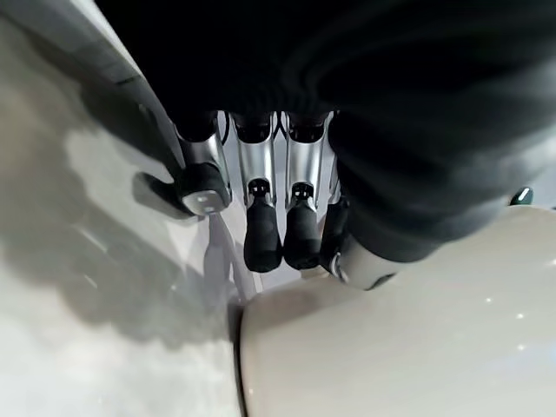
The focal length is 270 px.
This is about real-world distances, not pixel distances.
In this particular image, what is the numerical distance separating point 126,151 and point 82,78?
0.023 metres

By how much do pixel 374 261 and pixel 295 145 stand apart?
6.4cm

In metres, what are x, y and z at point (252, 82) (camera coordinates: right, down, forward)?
(-0.008, -0.035, 0.067)

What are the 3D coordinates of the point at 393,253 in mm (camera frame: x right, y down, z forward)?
(34, 9, 83)

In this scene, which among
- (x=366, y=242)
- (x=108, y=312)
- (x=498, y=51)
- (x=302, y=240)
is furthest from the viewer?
(x=302, y=240)

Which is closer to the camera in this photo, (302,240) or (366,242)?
(366,242)

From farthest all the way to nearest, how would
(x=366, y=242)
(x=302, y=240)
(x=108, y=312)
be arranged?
(x=302, y=240), (x=366, y=242), (x=108, y=312)

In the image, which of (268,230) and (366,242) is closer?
(366,242)

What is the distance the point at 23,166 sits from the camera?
51mm

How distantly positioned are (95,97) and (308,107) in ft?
0.206

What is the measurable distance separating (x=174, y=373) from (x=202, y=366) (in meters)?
0.024

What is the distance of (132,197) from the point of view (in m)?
0.088

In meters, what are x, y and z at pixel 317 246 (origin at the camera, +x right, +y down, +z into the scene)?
(0.017, 0.011, 0.133)

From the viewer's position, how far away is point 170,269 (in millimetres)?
101

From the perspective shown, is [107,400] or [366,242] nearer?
[107,400]

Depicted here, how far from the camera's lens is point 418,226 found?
0.068 meters

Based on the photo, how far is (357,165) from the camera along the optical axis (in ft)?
0.219

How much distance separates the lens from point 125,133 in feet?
0.306

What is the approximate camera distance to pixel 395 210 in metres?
0.067

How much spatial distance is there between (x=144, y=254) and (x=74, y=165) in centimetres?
3.2

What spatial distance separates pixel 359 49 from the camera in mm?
50

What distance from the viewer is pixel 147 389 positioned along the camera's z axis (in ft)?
0.234

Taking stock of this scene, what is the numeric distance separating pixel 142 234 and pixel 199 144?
4.2 cm
